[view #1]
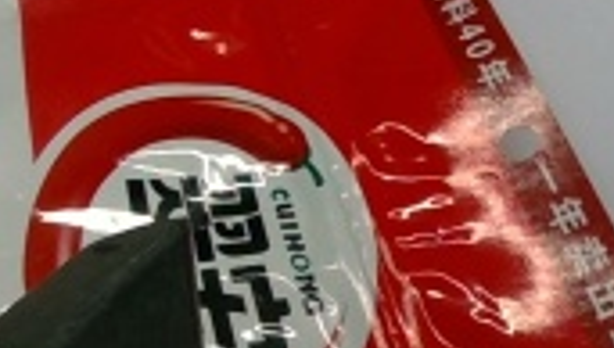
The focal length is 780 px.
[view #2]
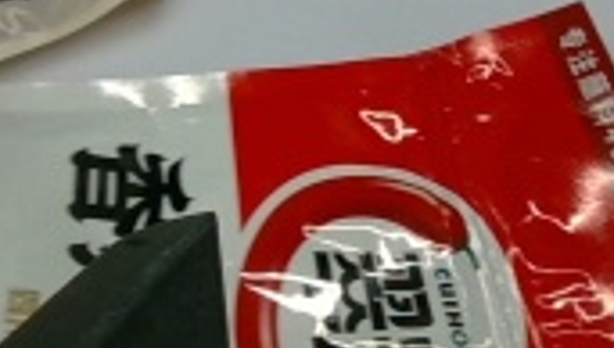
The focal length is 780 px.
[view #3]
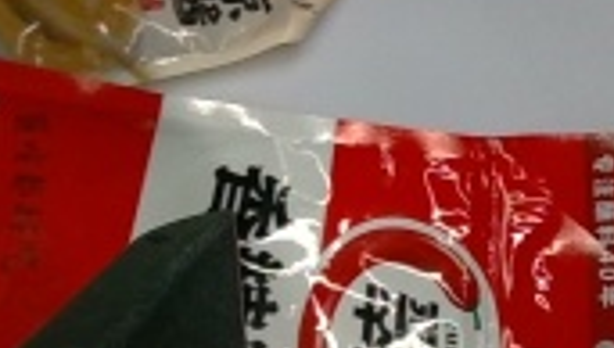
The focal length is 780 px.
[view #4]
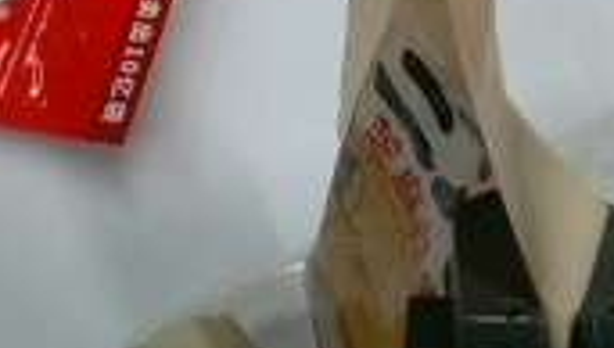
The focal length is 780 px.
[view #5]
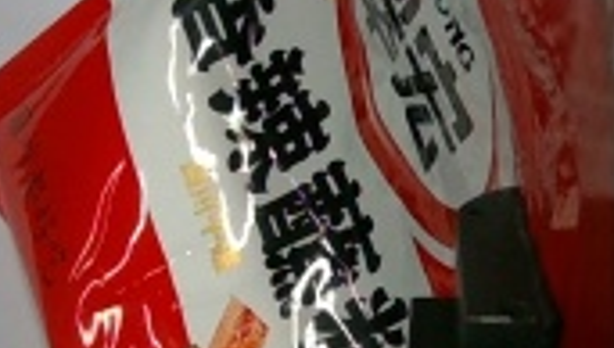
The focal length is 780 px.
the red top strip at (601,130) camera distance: 67 mm
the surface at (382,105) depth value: 146 mm
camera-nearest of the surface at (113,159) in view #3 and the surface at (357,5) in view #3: the surface at (113,159) in view #3
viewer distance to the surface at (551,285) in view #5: 80 mm
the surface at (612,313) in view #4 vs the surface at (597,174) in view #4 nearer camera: the surface at (612,313) in view #4
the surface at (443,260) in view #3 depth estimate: 254 mm
